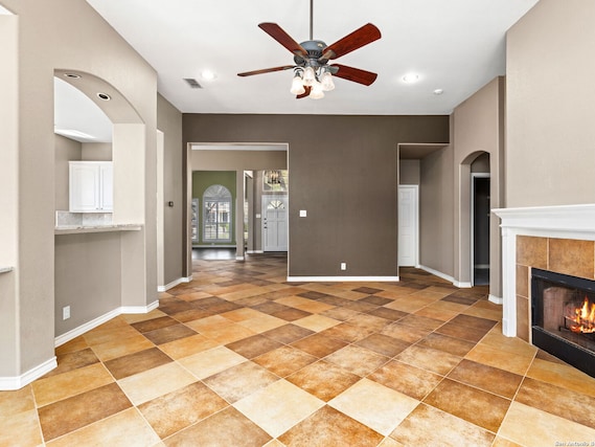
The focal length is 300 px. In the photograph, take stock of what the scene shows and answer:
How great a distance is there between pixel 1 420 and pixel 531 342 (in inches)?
155

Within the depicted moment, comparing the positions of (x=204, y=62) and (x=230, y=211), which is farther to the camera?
(x=230, y=211)

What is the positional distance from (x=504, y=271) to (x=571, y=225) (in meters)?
0.95

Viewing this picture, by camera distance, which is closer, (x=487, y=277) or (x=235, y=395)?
(x=235, y=395)

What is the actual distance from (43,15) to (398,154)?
5316 mm

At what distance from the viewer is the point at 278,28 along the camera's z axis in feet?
6.83

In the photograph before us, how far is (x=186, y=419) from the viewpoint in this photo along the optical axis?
5.73ft

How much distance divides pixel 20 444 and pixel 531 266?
12.6ft

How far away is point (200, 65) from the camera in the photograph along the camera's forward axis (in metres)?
3.85

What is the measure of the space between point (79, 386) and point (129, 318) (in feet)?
4.84

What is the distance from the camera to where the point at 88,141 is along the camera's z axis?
6845mm

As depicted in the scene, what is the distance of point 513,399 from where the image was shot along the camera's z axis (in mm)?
1858

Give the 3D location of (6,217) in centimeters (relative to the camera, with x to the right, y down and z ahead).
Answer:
(-196, -4, 212)

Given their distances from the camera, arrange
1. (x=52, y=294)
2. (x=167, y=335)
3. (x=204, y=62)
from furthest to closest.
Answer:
(x=204, y=62) → (x=167, y=335) → (x=52, y=294)

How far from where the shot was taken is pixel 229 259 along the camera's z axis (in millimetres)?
8666

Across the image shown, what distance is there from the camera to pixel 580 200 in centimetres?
220

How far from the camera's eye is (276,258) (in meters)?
8.92

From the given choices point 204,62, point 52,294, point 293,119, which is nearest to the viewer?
point 52,294

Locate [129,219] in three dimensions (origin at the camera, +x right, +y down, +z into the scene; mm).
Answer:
(-1997, -49, 3673)

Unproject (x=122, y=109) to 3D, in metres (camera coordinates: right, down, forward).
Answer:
(-1.96, -1.28, 3.47)

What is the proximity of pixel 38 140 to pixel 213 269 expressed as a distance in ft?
16.0

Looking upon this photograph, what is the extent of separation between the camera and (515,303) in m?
2.90

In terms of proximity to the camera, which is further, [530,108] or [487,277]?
[487,277]
